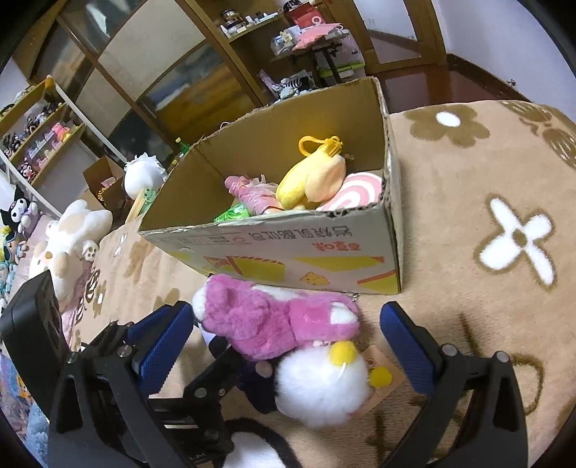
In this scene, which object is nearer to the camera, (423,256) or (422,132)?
(423,256)

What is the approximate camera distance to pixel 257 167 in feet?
0.90

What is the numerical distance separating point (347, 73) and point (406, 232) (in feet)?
4.43

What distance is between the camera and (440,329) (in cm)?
12.3

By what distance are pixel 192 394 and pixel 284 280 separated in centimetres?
11.9

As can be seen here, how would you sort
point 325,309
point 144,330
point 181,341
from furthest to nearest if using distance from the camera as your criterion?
point 144,330 → point 325,309 → point 181,341

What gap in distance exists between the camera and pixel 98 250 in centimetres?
69.1

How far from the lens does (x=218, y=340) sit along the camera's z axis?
5.84 inches

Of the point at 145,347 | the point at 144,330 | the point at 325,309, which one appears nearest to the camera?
the point at 145,347

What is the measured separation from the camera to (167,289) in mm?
306

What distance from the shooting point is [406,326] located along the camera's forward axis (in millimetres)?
82

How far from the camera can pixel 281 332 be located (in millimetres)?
116

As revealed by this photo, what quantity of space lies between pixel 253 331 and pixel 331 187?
11.2 cm

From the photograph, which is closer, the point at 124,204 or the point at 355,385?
the point at 355,385

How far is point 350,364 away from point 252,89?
4.180 feet

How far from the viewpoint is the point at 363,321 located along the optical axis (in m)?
0.16

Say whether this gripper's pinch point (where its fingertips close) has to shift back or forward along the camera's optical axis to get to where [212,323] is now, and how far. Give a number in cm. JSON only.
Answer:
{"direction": "back", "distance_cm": 2.6}

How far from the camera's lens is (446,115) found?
0.21 m

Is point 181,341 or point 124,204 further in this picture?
point 124,204

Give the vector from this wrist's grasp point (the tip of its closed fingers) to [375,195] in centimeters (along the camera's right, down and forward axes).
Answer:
(6.0, -6.7, 1.4)

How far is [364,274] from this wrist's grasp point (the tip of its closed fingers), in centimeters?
5.0

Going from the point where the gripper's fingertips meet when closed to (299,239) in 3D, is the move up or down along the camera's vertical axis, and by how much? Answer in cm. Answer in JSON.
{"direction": "up", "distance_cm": 3.7}

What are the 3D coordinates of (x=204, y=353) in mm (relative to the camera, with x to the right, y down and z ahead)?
(-93, 128, 213)

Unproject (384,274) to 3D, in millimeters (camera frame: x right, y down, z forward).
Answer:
(61, 22, 128)

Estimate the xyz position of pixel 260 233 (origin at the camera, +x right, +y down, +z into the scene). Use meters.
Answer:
(-0.014, -0.003, 0.115)

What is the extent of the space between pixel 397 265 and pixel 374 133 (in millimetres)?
136

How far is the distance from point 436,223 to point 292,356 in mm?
161
